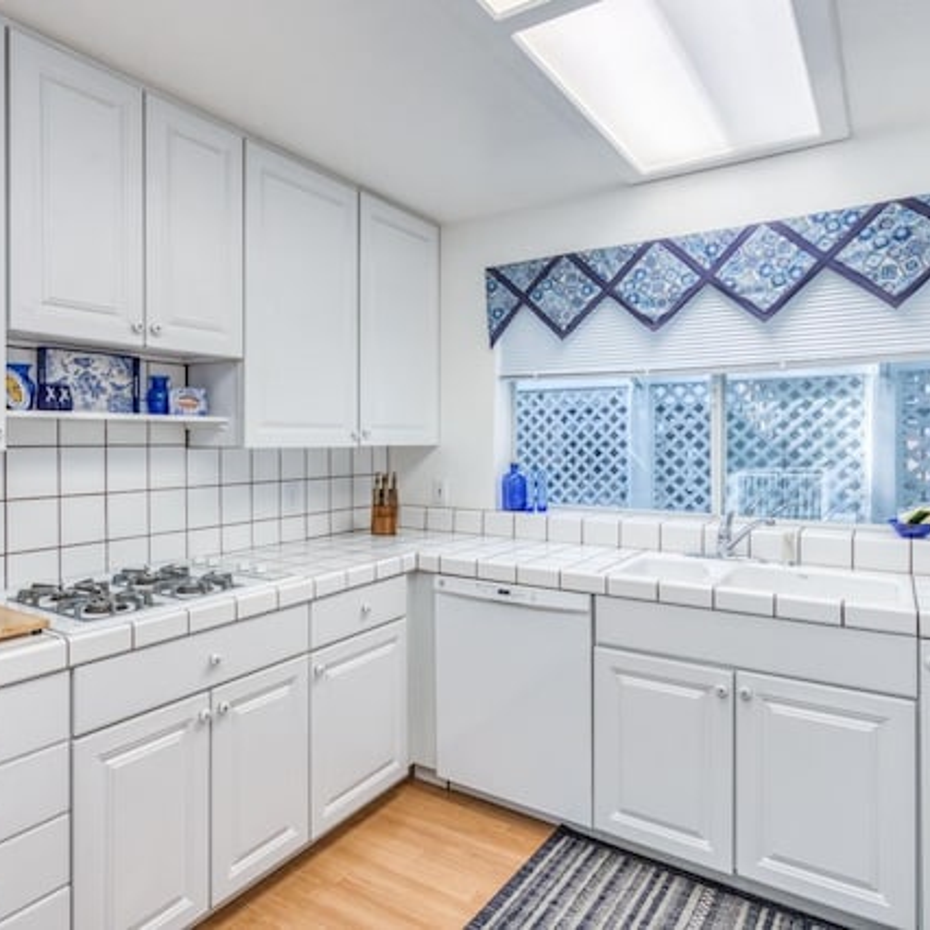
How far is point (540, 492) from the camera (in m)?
3.062
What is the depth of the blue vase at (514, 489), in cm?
304.5
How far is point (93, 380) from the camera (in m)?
2.121
